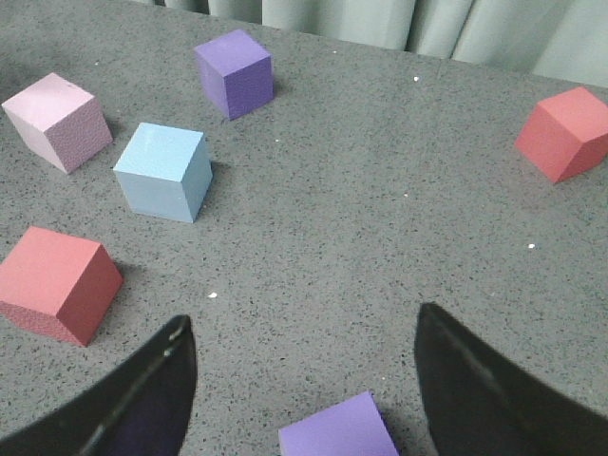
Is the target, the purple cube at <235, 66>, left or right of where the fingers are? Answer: Easy: left.
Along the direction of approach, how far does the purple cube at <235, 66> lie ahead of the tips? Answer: About 406 millimeters, forward only.
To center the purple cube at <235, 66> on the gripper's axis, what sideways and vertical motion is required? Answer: Move 74 millimeters to the left and 46 millimeters up.
